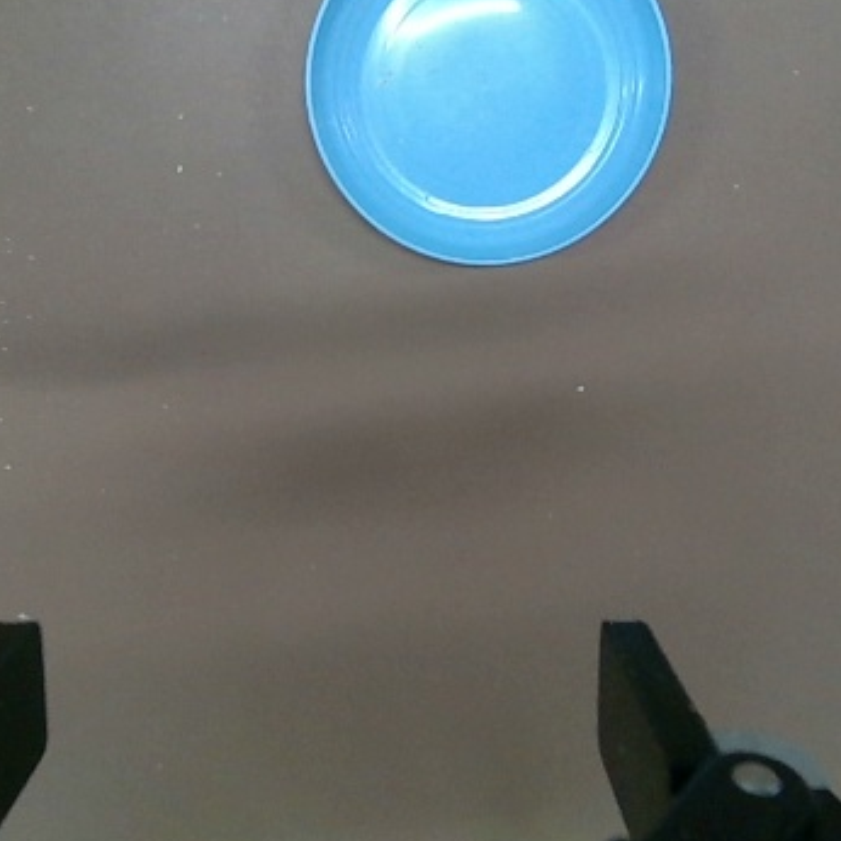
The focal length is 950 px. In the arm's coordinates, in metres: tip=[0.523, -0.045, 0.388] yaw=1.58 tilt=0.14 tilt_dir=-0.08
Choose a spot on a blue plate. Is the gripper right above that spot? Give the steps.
Blue plate: at (487, 57)
Where the gripper would land: (374, 239)
Gap right in the picture: about 0.065 m
Gap up in the picture: about 0.102 m
Picture right, in the arm's axes = (cos(yaw), sin(yaw)) = (cos(1.58), sin(1.58)) = (-0.009, 1.000)
Picture up, in the arm's axes = (-sin(yaw), cos(yaw)) = (-1.000, -0.009)
Move = gap right * picture right + gap up * picture up = 0.065 * (-0.009, 1.000) + 0.102 * (-1.000, -0.009) = (-0.103, 0.064) m
Goal = tip + move = (0.523, -0.045) + (-0.103, 0.064) = (0.420, 0.019) m
Length of the move = sqrt((-0.103)^2 + 0.064^2) = 0.121 m
Lined up (within 0.02 m)? 0.121 >= 0.02, so no
